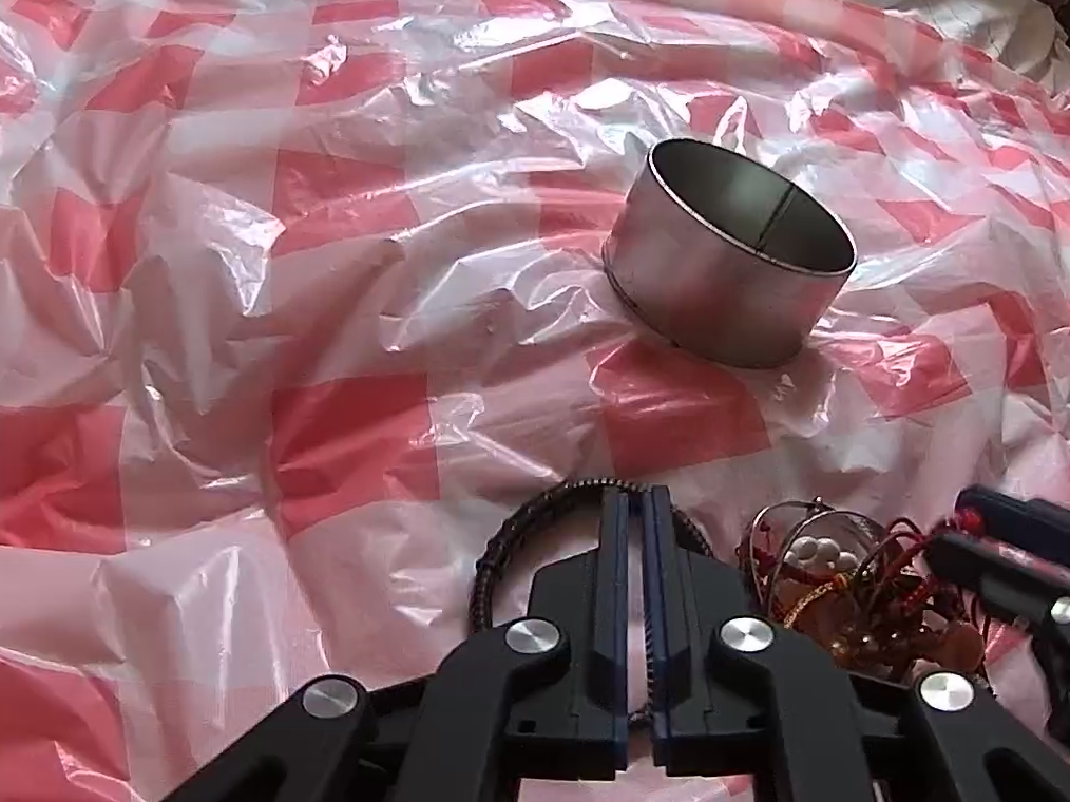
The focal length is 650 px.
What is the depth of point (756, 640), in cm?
7.8
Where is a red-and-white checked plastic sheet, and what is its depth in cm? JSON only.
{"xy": [207, 247], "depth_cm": 18.6}
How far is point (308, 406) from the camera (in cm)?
19.1
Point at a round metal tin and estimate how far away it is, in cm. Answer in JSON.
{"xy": [729, 252], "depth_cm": 22.6}
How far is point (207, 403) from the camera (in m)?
0.171
